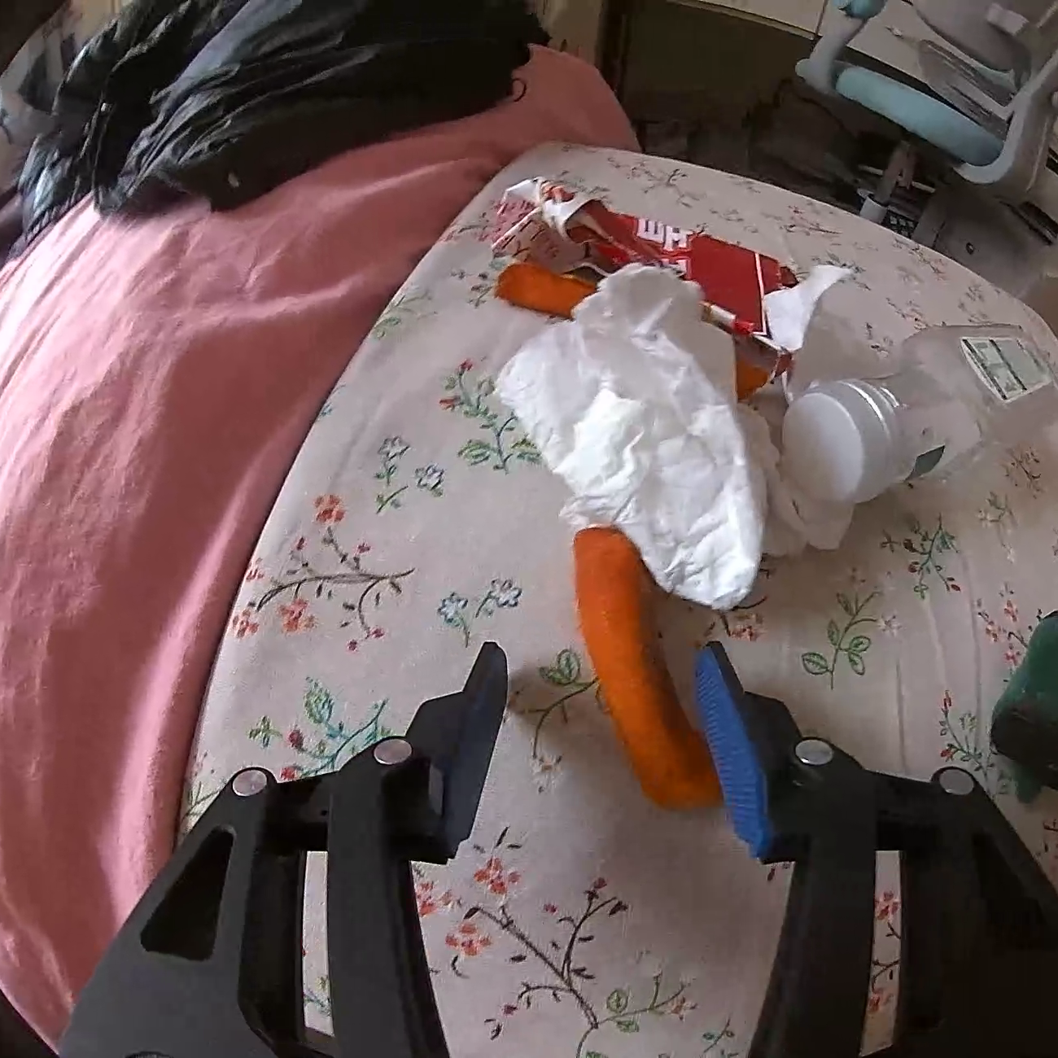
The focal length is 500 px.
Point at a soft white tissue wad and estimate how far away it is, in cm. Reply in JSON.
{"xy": [626, 402], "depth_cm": 11.5}
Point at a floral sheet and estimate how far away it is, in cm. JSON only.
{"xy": [413, 538], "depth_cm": 14.4}
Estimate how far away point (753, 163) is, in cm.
102.9
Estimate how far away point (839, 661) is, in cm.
14.2
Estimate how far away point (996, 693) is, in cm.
13.9
